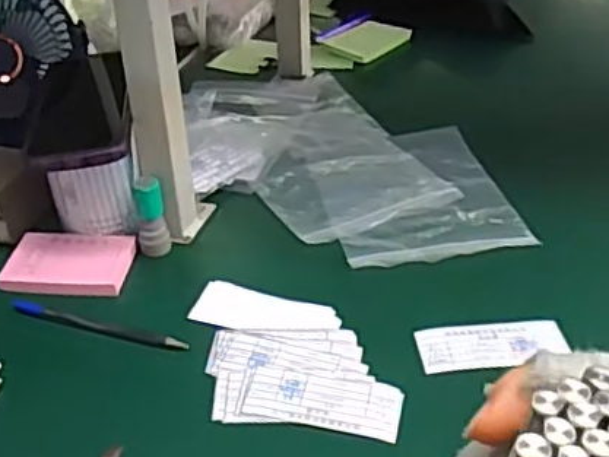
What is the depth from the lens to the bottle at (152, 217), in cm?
67.4
